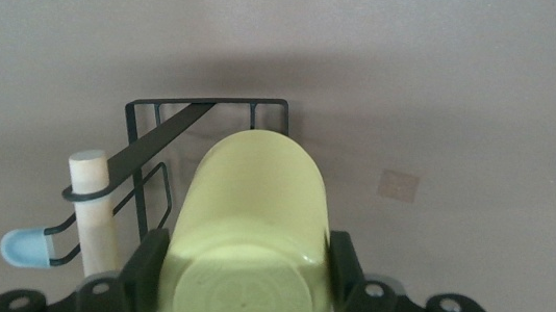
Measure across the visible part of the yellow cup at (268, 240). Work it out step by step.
True size ≈ 5.3 cm
Edges: (172, 240), (327, 240)
Size in pixels = 327 − 172 = 155 px
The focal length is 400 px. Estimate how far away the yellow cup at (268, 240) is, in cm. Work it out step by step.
Depth = focal length × true size ÷ size in pixels = 400 × 5.3 ÷ 155 = 13.7 cm
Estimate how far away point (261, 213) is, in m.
0.134
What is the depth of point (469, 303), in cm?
10.6
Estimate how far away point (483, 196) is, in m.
0.315
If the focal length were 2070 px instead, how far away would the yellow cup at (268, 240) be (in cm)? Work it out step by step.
Depth = focal length × true size ÷ size in pixels = 2070 × 5.3 ÷ 155 = 70.8 cm
